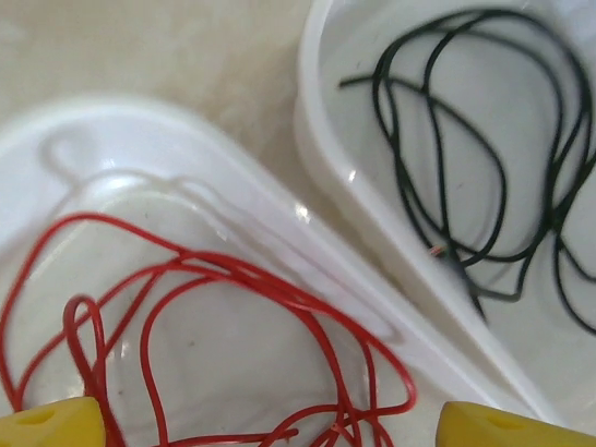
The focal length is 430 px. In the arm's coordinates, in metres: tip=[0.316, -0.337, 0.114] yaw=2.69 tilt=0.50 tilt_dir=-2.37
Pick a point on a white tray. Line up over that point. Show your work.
White tray: at (575, 367)
Spot straight below the gripper: (230, 347)
Offset right in the image ≈ 0.169 m
Offset up in the image ≈ -0.015 m
Image right, in the arm's axes = (cos(yaw), sin(yaw)) = (cos(2.69), sin(2.69)) = (-0.900, 0.436)
Image up, in the arm's axes = (-sin(yaw), cos(yaw)) = (-0.436, -0.900)
Move = offset right · image right + offset up · image up = 0.169 · (-0.900, 0.436) + (-0.015) · (-0.436, -0.900) = (-0.146, 0.087) m
Goal = tip + move = (0.316, -0.337) + (-0.146, 0.087) = (0.170, -0.250) m
Distance to move = √((-0.146)² + 0.087²) = 0.170 m
Lined up to begin with (within 0.02 m)? 0.170 ≥ 0.02, so no
